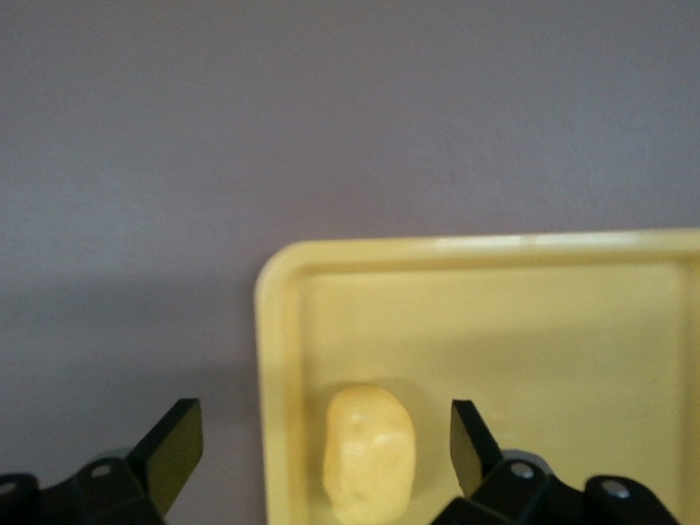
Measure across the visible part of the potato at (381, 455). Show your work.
Actual size ≈ 6.1 cm
Opposite edges: (324, 452), (416, 458)
Size in pixels = √((416 - 324)² + (458 - 452)²) = 92 px
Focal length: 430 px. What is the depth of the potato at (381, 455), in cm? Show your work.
Depth = focal length × actual size / size in pixels = 430 × 6.1 / 92 = 28.5 cm
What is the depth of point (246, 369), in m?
0.300
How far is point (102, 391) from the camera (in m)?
0.297
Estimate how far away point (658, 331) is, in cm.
29.9
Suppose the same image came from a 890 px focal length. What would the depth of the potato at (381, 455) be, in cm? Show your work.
Depth = focal length × actual size / size in pixels = 890 × 6.1 / 92 = 59.0 cm
